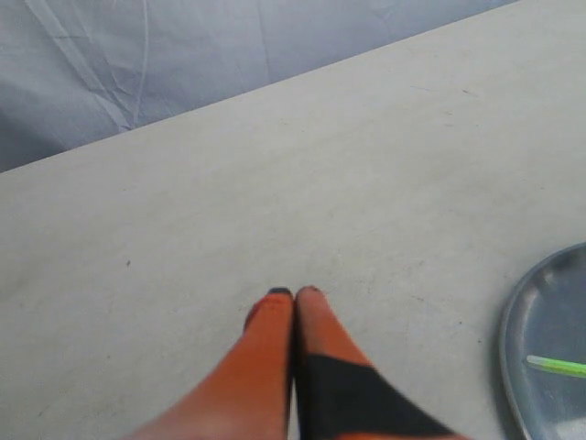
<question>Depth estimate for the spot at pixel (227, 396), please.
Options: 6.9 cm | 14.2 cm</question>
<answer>6.9 cm</answer>
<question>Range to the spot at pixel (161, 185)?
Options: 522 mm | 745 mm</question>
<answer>522 mm</answer>
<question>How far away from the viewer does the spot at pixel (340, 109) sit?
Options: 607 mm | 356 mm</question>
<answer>607 mm</answer>
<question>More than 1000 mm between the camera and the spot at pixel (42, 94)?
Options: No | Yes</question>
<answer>No</answer>
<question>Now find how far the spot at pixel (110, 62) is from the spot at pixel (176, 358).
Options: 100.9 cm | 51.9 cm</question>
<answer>51.9 cm</answer>
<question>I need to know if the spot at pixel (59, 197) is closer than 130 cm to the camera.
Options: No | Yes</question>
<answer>Yes</answer>
